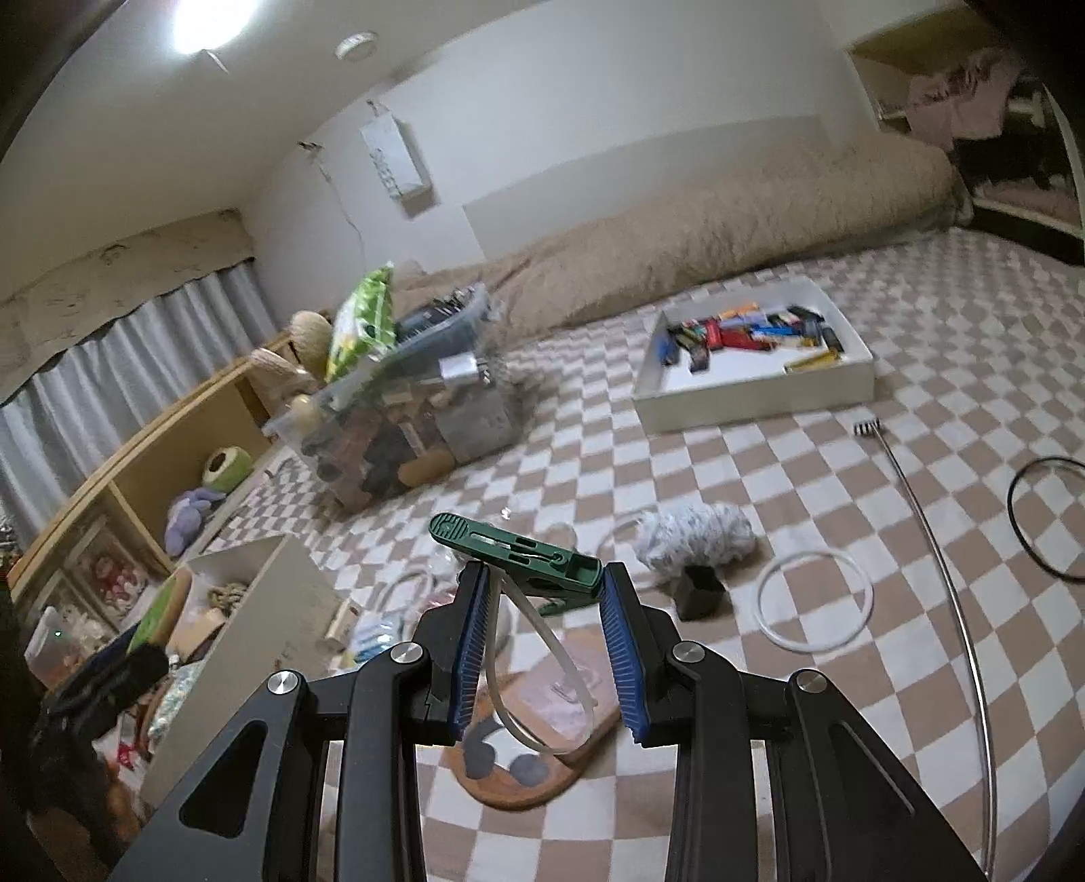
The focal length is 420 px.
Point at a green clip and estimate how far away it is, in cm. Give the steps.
Location: (544, 570)
Edges: (440, 543), (598, 592)
Apparent span = √((598 - 440)² + (592 - 543)²) = 165 px
Actual span ≈ 4.9 cm
Depth = focal length × actual span / apparent span = 420 × 4.9 / 165 = 12.5 cm
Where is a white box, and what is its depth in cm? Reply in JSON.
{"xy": [280, 623], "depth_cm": 30.4}
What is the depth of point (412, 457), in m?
0.589
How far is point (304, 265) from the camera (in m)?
1.219
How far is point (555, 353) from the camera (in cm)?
81.9
